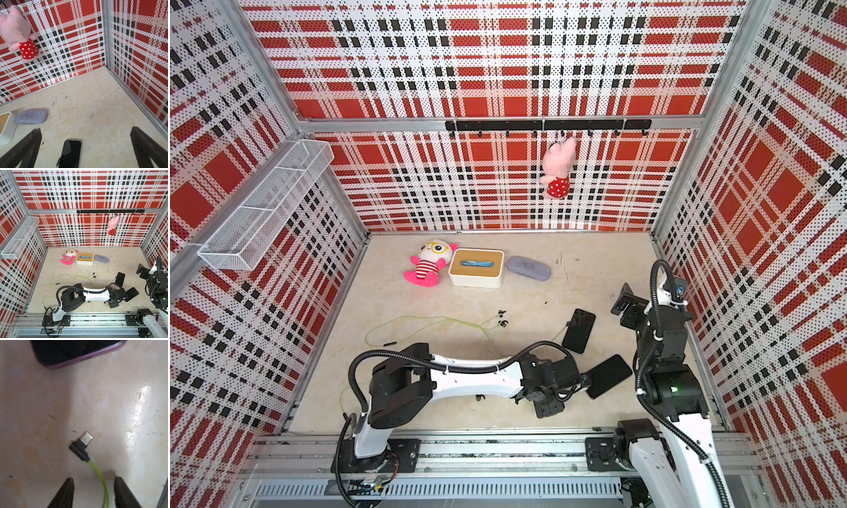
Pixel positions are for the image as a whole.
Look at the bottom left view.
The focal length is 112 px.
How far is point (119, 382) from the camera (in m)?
0.088
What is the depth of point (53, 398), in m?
0.093
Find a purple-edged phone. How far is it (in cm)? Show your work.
Location: (78, 343)
Opposite edges: (31, 345), (122, 345)
Span in pixels = 122 - 31 = 91 px
True span ≈ 6.6 cm
Distance from the camera = focal length × true span / span in pixels = 112 × 6.6 / 91 = 8.1 cm
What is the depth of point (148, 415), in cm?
9.2
